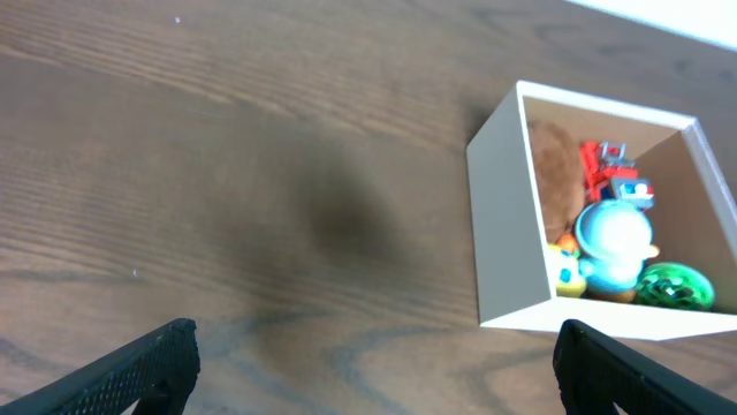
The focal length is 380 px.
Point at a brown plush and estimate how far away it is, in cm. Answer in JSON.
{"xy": [556, 159], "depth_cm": 30.6}
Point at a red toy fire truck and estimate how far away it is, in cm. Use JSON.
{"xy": [610, 172], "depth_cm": 34.4}
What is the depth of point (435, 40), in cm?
47.0
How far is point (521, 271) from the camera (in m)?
0.269
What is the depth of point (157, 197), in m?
0.308
